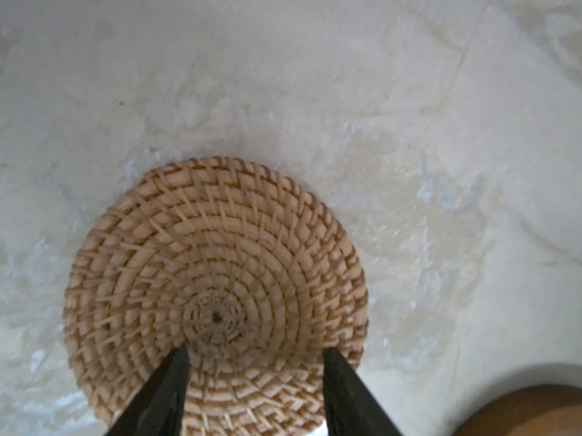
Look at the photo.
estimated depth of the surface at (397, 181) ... 11.0 centimetres
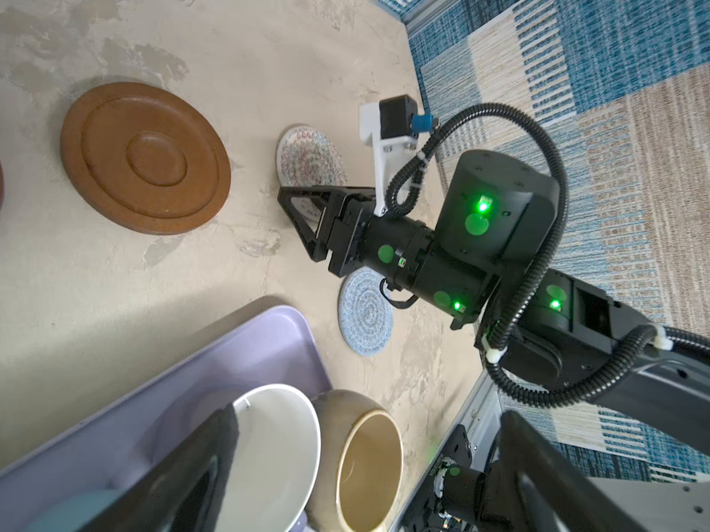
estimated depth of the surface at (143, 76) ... 24.3 centimetres
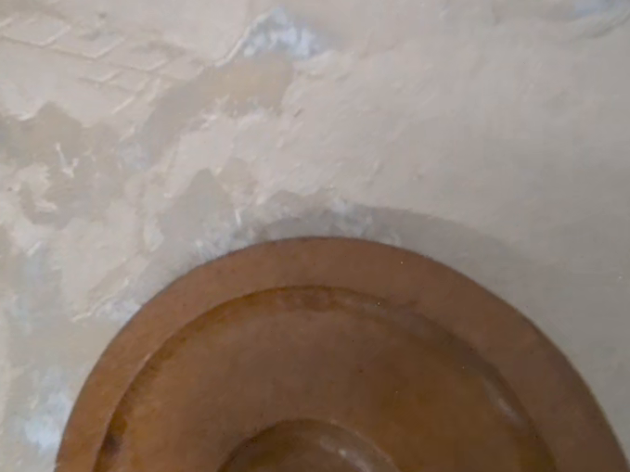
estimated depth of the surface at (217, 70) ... 15.1 centimetres
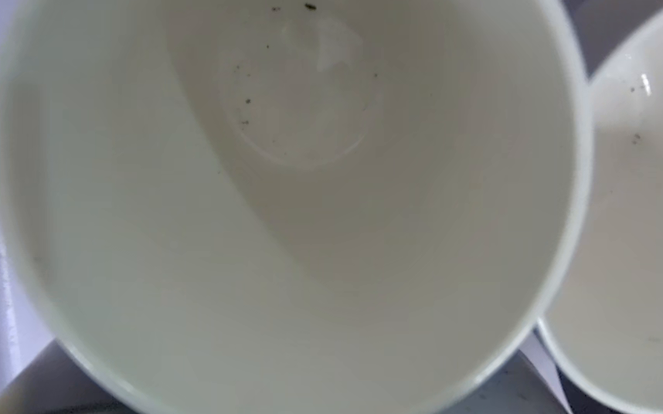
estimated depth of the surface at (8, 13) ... 15.8 centimetres
